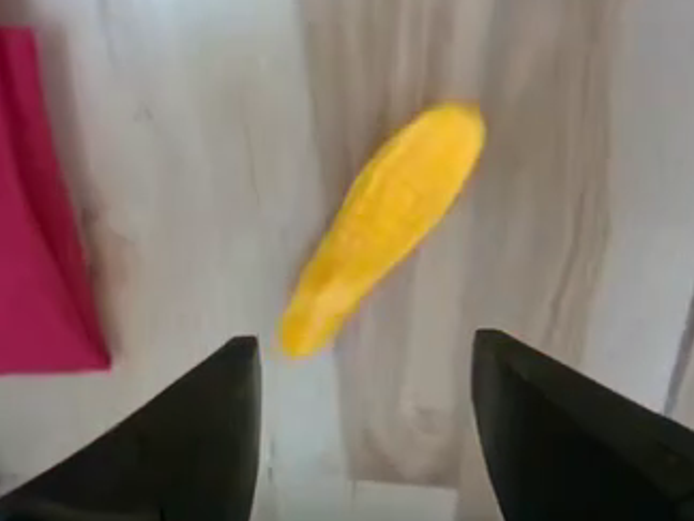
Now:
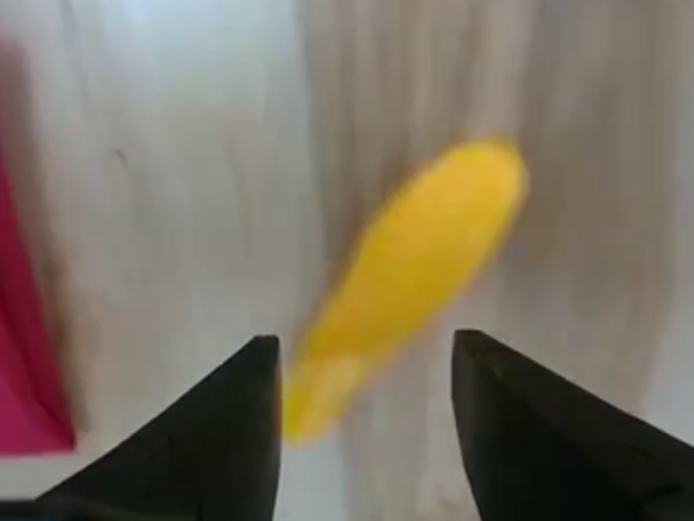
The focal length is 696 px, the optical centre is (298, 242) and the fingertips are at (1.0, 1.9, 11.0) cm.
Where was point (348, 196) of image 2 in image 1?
[339, 150]
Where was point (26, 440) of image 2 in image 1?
[69, 360]
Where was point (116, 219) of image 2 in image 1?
[144, 171]
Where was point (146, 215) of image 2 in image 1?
[169, 166]
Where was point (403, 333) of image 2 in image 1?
[387, 264]
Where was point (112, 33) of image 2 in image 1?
[139, 13]
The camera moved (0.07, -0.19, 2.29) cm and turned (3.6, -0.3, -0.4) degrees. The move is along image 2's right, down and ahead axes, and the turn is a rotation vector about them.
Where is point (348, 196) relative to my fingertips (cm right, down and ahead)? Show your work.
In image 1: (339, 150)
Lens distortion: small
With the camera's turn undone = (339, 150) rotated by (-3.6, 0.3, 0.4) degrees = (343, 194)
Shift in x = 343 - 348 = -5 px, too small to triangulate
Depth by eye ~ 11.7 cm
Right of the camera = (x - centre x) * depth / focal length = (348 - 298) * 11.7 / 696 = 0.8 cm
Down from the camera = (y - centre y) * depth / focal length = (196 - 242) * 11.7 / 696 = -0.8 cm
Offset = (right, down, depth) - fingertips = (0.8, -0.8, 11.7) - (1.0, 1.9, 11.0) = (-0.2, -2.7, 0.7) cm
If I closed now, would that point be between the fingertips? no
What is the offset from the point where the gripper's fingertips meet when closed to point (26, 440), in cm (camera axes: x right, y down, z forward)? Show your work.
In image 1: (69, 360)
Lens distortion: small
With the camera's turn undone = (69, 360) rotated by (-3.6, 0.3, 0.4) degrees = (69, 404)
Shift in x = 69 - 26 = 43 px
Pixels from centre = 69 - 298 = -229 px
Depth = (focal length * move right - pixels from centre * move ahead) / shift = (696 * 0.07 - (-229) * 2.29) / 43 = (48.72 - (-524.41)) / 43 = 573.13 / 43 = 13.3 cm
Right of the camera = (x - centre x) * depth / focal length = (26 - 298) * 13.3 / 696 = -5.2 cm
Down from the camera = (y - centre y) * depth / focal length = (440 - 242) * 13.3 / 696 = 3.8 cm
Offset = (right, down, depth) - fingertips = (-5.2, 3.8, 13.3) - (1.0, 1.9, 11.0) = (-6.2, 1.9, 2.3) cm
If I closed now, would that point be between the fingertips? no
